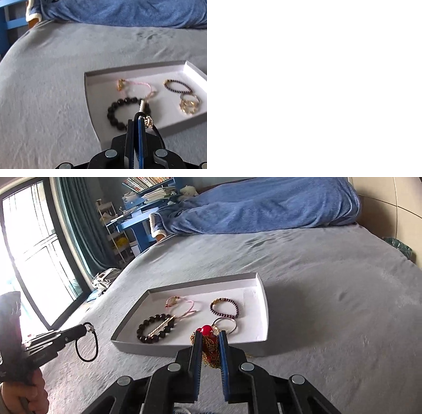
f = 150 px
distance camera to the blue blanket at (127, 0) - 34.5in
pixel (101, 7) distance to camera - 35.3in
camera-to-pixel (188, 151) distance - 7.7in
